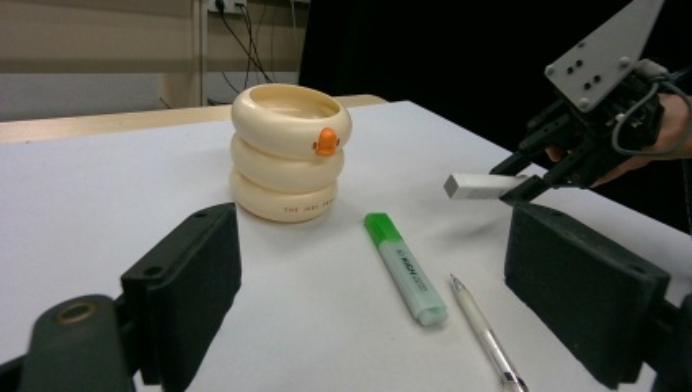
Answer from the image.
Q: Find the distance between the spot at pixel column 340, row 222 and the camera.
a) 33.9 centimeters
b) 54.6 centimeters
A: a)
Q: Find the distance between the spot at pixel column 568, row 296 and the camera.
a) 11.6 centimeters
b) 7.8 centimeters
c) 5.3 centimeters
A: b)
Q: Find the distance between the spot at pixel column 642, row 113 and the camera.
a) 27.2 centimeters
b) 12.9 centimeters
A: a)
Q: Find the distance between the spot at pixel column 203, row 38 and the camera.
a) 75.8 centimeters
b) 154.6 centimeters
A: b)
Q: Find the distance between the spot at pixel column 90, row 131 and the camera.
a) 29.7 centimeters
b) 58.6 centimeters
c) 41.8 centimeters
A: c)
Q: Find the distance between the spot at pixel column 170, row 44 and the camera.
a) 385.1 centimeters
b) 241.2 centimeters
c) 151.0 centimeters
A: c)
